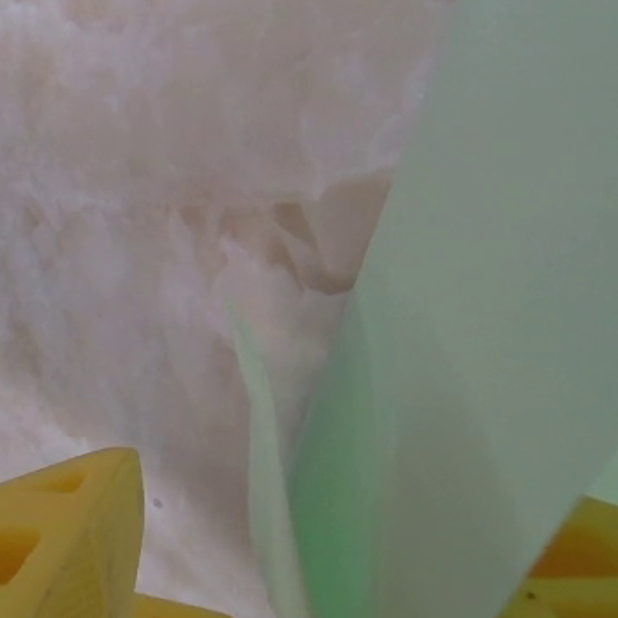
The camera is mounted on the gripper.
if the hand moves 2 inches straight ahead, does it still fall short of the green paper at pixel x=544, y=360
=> Nope.
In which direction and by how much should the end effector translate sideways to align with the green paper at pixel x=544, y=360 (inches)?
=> 2 inches to the right.
